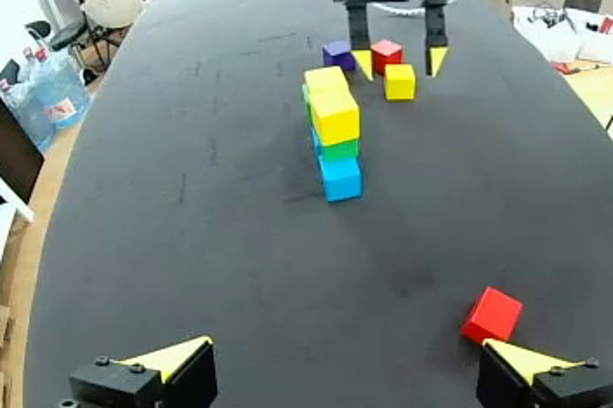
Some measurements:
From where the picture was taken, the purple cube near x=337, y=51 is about 0.410 metres away.
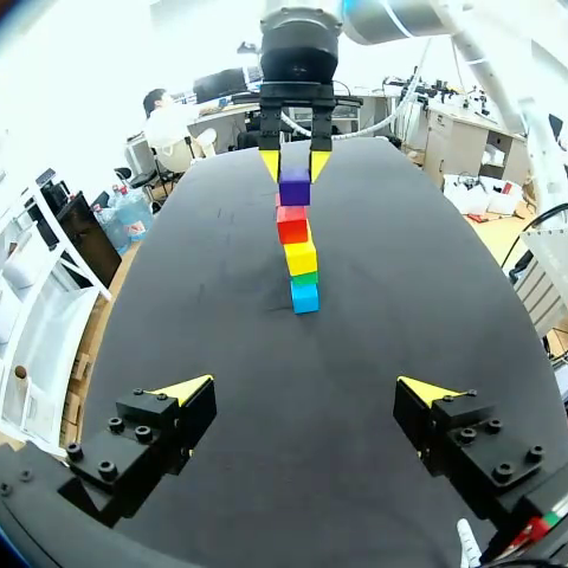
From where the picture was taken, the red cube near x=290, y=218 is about 0.244 metres away.
